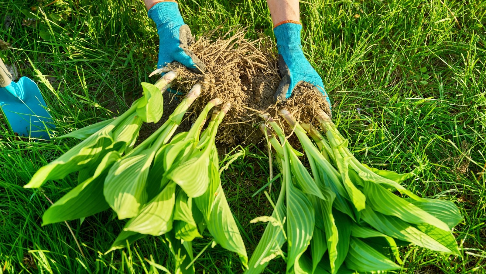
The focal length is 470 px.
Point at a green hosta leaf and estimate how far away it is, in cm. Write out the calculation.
Pixel: (269, 238)
Endpoints: (255, 273), (284, 182)
Size in pixels = √((284 - 255)² + (273 - 182)²) = 96 px
Actual size ≈ 16.5 cm
Distance = focal length × actual size / size in pixels = 470 × 16.5 / 96 = 80.8 cm
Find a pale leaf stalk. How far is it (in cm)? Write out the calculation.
Pixel: (171, 121)
Endpoints: (134, 154), (201, 86)
Size in pixels = √((201 - 134)² + (154 - 86)²) = 95 px
Actual size ≈ 18.5 cm
Distance = focal length × actual size / size in pixels = 470 × 18.5 / 95 = 91.5 cm
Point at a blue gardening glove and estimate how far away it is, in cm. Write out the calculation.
Pixel: (294, 63)
Endpoints: (283, 23), (330, 108)
Size in pixels = √((330 - 283)² + (108 - 23)²) = 97 px
Actual size ≈ 22.2 cm
Distance = focal length × actual size / size in pixels = 470 × 22.2 / 97 = 107.6 cm
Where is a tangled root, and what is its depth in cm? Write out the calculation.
Pixel: (242, 86)
Endpoints: (174, 62), (311, 121)
Size in pixels = √((311 - 174)² + (121 - 62)²) = 149 px
Actual size ≈ 32.8 cm
Distance = focal length × actual size / size in pixels = 470 × 32.8 / 149 = 103.5 cm
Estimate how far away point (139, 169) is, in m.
0.796
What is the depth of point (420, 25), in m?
1.226
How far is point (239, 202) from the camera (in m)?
1.010
